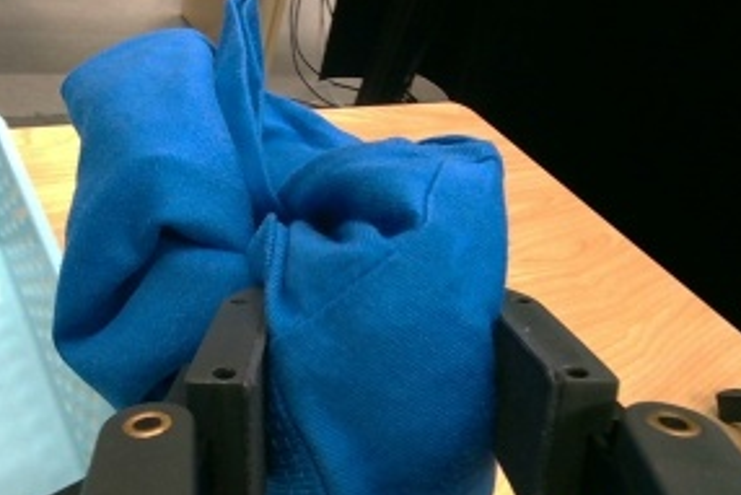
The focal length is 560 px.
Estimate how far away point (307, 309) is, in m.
0.083
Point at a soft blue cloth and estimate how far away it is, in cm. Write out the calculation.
Position in the image: (237, 198)
Opposite edges: (59, 293), (499, 308)
Apparent size = √((499 − 59)² + (308 − 293)²) = 440 px
Real size ≈ 7.6 cm
Depth = focal length × real size ÷ apparent size = 560 × 7.6 ÷ 440 = 9.7 cm
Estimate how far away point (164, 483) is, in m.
0.058
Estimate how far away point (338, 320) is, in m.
0.081
